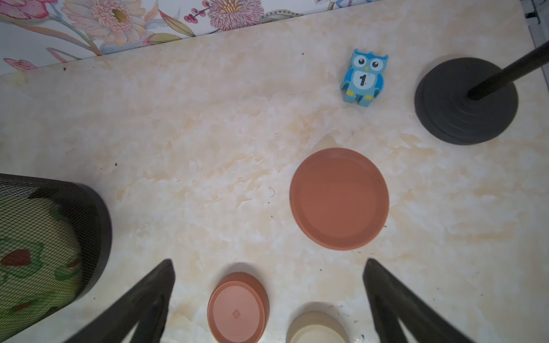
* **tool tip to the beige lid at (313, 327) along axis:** 6.7 cm
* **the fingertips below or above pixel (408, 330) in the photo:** above
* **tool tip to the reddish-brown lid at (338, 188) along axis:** 7.7 cm
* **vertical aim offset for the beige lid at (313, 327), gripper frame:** 18.8 cm down
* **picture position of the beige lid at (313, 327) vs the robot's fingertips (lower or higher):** lower
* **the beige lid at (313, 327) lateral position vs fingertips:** 5.5 cm right
